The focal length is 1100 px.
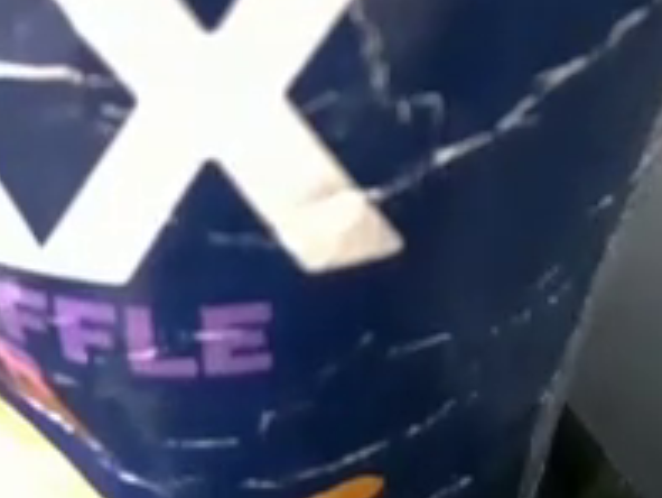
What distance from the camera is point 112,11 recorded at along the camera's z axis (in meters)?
0.043

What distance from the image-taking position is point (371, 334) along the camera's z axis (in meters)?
0.056

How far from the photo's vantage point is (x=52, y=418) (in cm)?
5.7

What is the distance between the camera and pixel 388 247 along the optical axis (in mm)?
52

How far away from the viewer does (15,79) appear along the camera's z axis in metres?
0.044

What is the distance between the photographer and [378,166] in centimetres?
4.9

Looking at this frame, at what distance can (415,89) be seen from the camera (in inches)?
1.87

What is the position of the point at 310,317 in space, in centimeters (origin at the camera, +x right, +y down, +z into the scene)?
(-0.1, 0.3, 5.3)

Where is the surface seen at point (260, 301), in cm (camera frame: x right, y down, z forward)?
(-0.3, 0.2, 5.2)

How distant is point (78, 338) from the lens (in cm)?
5.2

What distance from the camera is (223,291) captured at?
0.051 metres

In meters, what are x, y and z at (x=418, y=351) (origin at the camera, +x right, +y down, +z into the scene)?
(0.004, 0.005, 0.058)
